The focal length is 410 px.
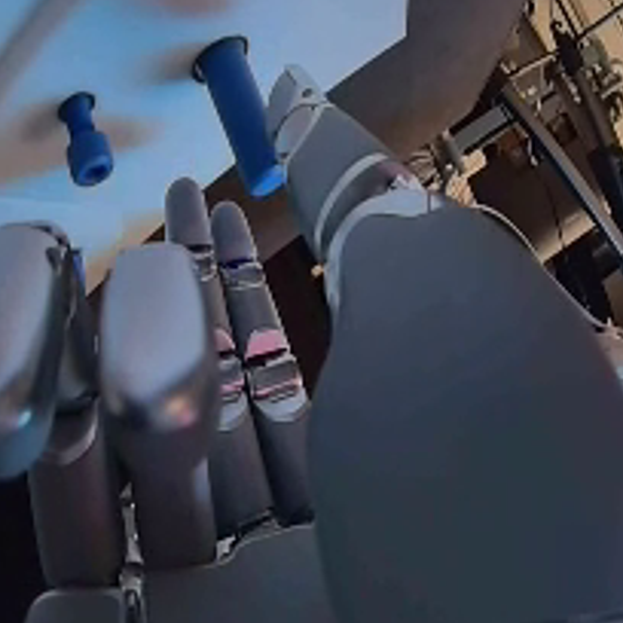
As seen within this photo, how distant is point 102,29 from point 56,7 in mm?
15

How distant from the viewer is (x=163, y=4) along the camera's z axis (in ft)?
0.315

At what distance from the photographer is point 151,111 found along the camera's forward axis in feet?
0.445

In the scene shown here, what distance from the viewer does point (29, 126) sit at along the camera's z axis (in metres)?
0.101

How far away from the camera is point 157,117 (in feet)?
0.466

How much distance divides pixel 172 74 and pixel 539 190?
57.46 inches

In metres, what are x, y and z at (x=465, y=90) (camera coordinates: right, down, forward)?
(0.175, -0.203, 0.422)

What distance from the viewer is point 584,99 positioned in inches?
20.79

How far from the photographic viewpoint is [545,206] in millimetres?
1291

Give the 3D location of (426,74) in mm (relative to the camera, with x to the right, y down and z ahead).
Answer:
(91, -153, 302)

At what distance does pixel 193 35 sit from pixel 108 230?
115 mm

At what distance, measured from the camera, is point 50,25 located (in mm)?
80

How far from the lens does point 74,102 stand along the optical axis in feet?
0.338

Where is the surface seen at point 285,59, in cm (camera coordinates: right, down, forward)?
(-1.2, -8.6, 16.2)

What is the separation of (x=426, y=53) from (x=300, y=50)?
14.2 cm

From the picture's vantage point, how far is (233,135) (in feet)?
0.403
